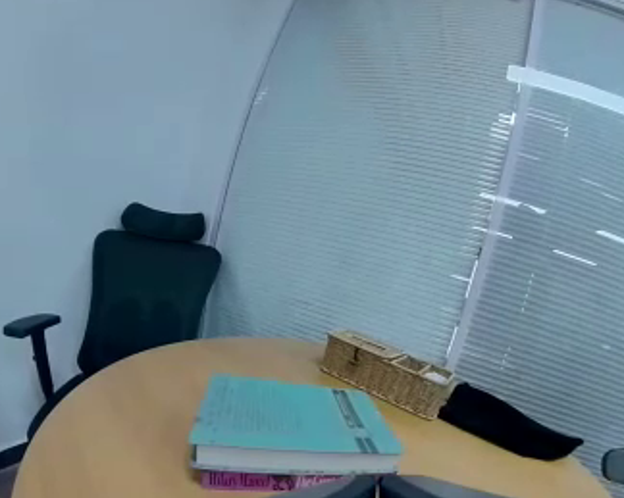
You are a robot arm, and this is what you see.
Operator: whats closer to the camera the teal book at [291, 422] or the spot at pixel [326, 110]
Robot: The teal book at [291, 422] is nearer the lens.
Operator: distance from camera to the spot at pixel [511, 266]?
Robot: Estimated at 758 mm.
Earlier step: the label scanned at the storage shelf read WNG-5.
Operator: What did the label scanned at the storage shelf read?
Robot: The label scanned at the storage shelf read WNG-5.
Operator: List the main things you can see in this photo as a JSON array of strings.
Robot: ["office chair", "round table", "books", "wicker basket", "black cloth-like item", "window blinds", "wall"]
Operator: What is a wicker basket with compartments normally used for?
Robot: It is normally used for storing and sorting small items.
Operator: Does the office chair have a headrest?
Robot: Yes, it does.
